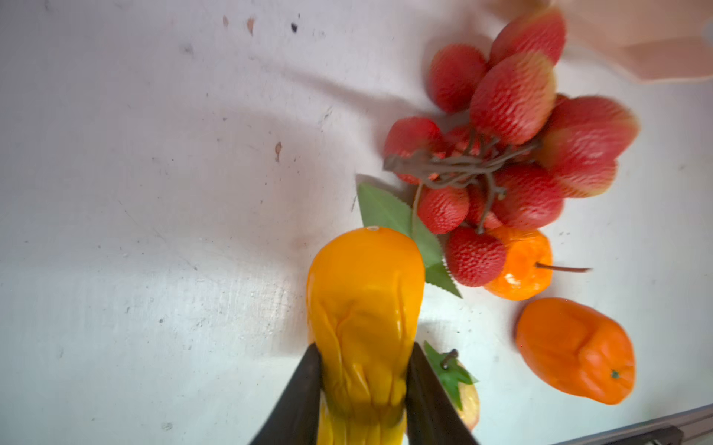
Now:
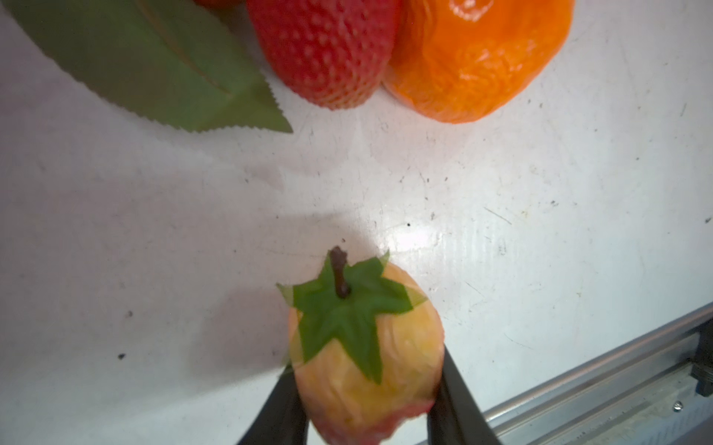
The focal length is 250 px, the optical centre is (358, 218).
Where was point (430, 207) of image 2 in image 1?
[470, 326]
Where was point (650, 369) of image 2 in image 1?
out of view
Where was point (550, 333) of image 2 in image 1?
[511, 421]
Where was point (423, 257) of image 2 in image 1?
[460, 352]
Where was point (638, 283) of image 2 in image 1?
[564, 403]
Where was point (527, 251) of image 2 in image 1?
[509, 364]
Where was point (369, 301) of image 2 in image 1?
[455, 372]
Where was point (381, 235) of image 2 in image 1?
[445, 334]
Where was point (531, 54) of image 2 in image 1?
[536, 290]
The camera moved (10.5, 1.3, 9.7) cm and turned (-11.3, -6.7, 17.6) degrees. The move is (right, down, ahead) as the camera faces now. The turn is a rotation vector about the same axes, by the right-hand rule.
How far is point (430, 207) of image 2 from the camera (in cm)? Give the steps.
In image 1: (470, 326)
Lens distortion: small
Without the rotation = (470, 326) rotated by (11.3, 6.7, -17.6) degrees = (521, 234)
Disparity in x = 521 - 430 = 91 px
Pixels from centre = 521 - 358 = 163 px
Depth = (focal length × move right - pixels from centre × move ahead) / disparity = (250 × 10.5 - 163 × 9.7) / 91 = (2625 - 1581.1) / 91 = 1043.9 / 91 = 11.5 cm
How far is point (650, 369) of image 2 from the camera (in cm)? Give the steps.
In image 1: out of view, so can't triangulate
Depth by eye ≈ 20.5 cm
